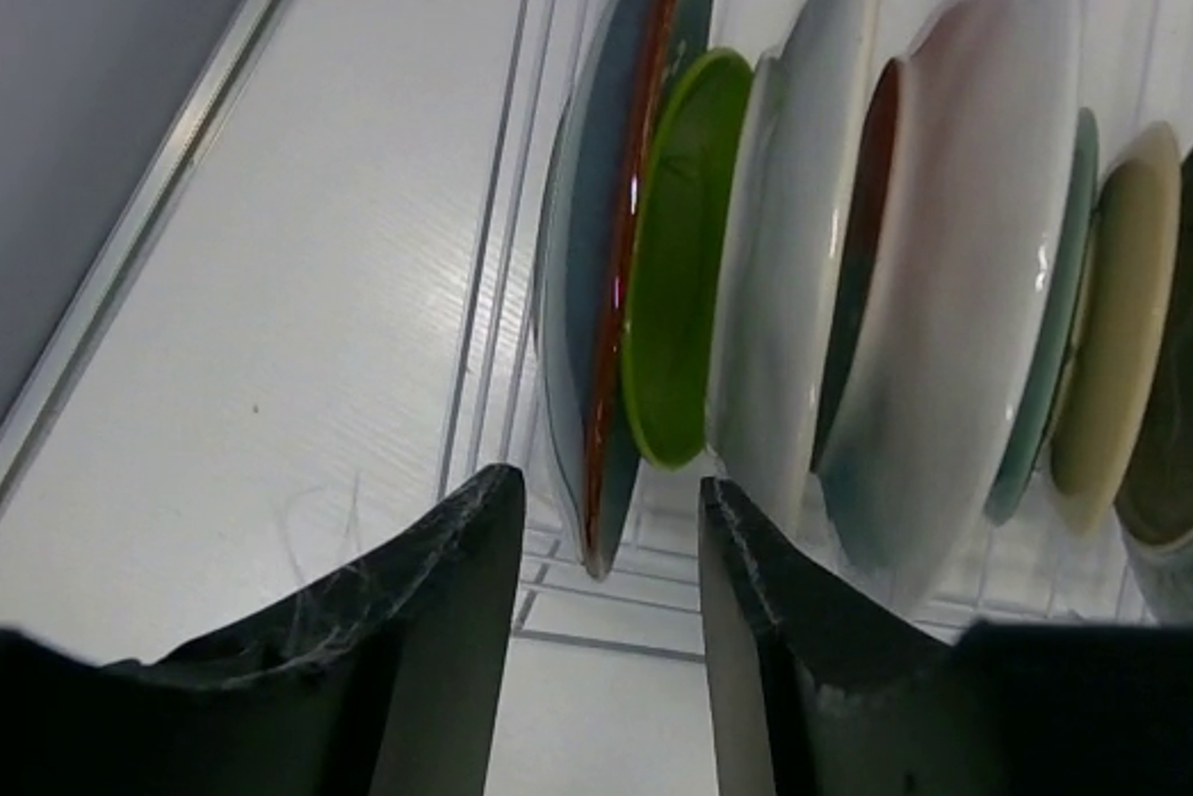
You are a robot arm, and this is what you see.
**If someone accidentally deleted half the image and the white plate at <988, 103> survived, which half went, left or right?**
Left.

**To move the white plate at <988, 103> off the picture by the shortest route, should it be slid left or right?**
Right.

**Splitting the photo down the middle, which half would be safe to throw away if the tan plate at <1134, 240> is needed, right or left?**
Left.

